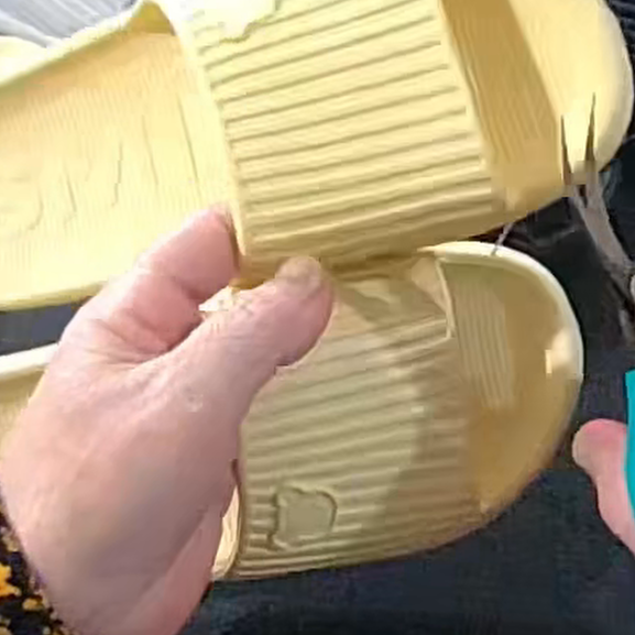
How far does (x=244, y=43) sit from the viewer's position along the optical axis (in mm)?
235

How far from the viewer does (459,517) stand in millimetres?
288

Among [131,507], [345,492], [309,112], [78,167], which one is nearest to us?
[131,507]

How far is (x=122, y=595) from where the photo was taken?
0.194 meters

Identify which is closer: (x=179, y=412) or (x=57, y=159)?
(x=179, y=412)

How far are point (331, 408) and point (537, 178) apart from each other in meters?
0.090

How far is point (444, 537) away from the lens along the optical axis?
29.1 centimetres

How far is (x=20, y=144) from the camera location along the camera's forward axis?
12.04 inches

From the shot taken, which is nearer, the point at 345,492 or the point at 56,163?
the point at 345,492

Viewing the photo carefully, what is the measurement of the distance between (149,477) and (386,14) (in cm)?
13.6

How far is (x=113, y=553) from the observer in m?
0.190

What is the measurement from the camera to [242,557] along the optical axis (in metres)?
0.274

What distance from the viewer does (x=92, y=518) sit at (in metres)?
0.185

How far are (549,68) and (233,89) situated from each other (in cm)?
9.4

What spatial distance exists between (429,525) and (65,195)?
166mm

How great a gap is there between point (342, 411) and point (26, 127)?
0.148 metres

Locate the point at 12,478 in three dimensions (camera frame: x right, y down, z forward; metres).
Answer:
(-0.066, 0.035, 0.194)

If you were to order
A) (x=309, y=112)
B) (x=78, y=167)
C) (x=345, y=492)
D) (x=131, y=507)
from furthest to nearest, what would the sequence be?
(x=78, y=167), (x=345, y=492), (x=309, y=112), (x=131, y=507)

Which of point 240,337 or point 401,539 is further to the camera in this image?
point 401,539

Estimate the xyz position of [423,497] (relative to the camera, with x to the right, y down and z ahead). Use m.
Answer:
(0.034, 0.057, 0.280)

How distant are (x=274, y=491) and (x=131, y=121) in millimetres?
132

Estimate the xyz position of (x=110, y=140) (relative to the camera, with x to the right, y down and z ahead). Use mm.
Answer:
(-70, -60, 298)

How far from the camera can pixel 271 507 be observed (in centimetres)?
26.4
